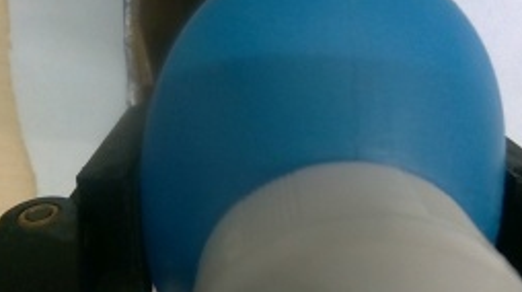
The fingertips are 21.6 cm off the table.
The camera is 31.9 cm above the table.
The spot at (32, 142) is 0.0 cm above the table.
